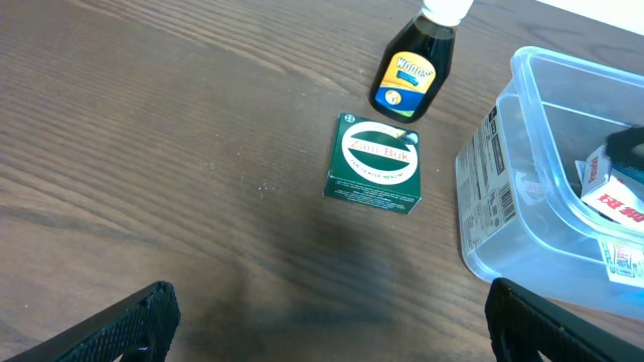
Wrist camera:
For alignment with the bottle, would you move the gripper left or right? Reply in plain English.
Right, as far as I can tell.
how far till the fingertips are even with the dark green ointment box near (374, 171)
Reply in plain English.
Approximately 13.4 cm.
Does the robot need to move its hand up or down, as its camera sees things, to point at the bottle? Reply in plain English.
Direction: up.
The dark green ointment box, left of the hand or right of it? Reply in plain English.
Right, I think.
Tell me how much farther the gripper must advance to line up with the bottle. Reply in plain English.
Close to 19.3 cm.
